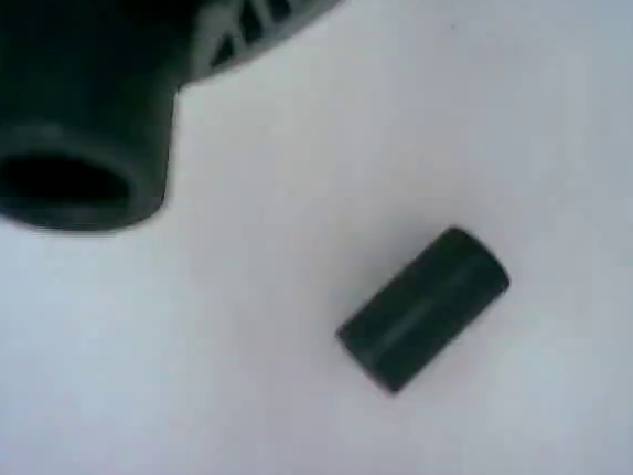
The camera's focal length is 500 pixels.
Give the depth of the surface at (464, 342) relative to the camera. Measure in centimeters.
I'd estimate 22.0cm.
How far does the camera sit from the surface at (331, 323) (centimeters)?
Looks like 22.7cm.
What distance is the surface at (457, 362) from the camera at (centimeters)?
Close to 21.9cm.
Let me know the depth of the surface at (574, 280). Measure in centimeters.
About 21.9cm from the camera.
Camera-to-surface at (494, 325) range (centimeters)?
Around 22.0cm.
